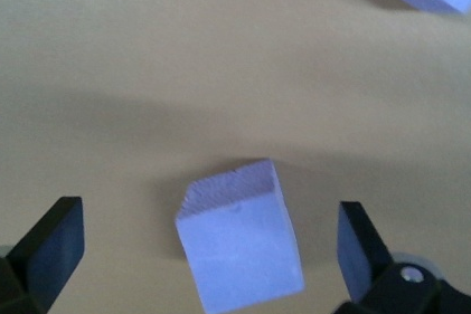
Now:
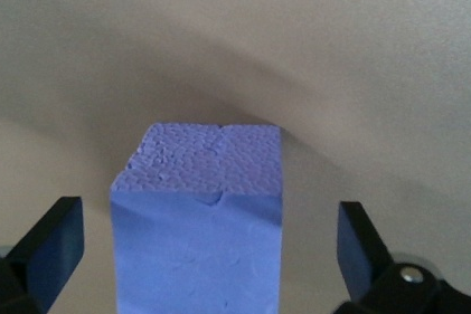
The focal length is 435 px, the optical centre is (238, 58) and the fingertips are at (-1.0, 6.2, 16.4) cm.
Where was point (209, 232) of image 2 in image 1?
[241, 231]
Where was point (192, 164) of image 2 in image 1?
[220, 194]
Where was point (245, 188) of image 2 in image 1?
[254, 196]
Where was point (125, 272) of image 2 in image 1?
[199, 273]
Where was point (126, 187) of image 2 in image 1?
[184, 217]
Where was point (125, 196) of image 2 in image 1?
[185, 222]
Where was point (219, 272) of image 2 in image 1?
[255, 254]
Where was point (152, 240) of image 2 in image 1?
[208, 246]
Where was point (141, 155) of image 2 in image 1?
[188, 200]
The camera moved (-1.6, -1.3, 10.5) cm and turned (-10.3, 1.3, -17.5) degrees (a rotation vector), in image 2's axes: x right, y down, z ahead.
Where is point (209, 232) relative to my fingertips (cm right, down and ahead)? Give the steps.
Match in image 1: (241, 231)
Lens distortion: small
Corrected for the turn = (241, 231) rotated by (10.3, -1.3, 17.5) degrees = (193, 139)
Shift in y = 139 - 232 = -93 px
Pixels from centre = 139 - 58 = 81 px
Depth = (focal length * move down - pixels from centre * move ahead) / shift = (435 * (-1.3) - 81 * 10.5) / (-93) = (-565.5 - 850.5) / (-93) = -1416 / (-93) = 15.2 cm
Right of the camera = (x - centre x) * depth / focal length = (209 - 238) * 15.2 / 435 = -1.0 cm
Down from the camera = (y - centre y) * depth / focal length = (232 - 58) * 15.2 / 435 = 6.1 cm
From the fingertips = (right, down, depth) - fingertips = (-1.0, 6.1, 15.2) - (-1.0, 6.2, 16.4) = (0.0, -0.1, -1.2) cm
Would the fingertips close on that exact spot? yes
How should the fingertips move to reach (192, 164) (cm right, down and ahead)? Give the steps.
Match in image 1: (220, 194)
Lens distortion: small
Corrected for the turn = (220, 194) rotated by (10.3, -1.3, 17.5) degrees = (184, 101)
Shift in y = 101 - 164 = -63 px
Pixels from centre = 101 - 58 = 43 px
Depth = (focal length * move down - pixels from centre * move ahead) / shift = (435 * (-1.3) - 43 * 10.5) / (-63) = (-565.5 - 451.5) / (-63) = -1017 / (-63) = 16.1 cm
Right of the camera = (x - centre x) * depth / focal length = (192 - 238) * 16.1 / 435 = -1.7 cm
Down from the camera = (y - centre y) * depth / focal length = (164 - 58) * 16.1 / 435 = 3.9 cm
From the fingertips = (right, down, depth) - fingertips = (-1.7, 3.9, 16.1) - (-1.0, 6.2, 16.4) = (-0.7, -2.3, -0.3) cm
Would the fingertips close on that exact spot? no
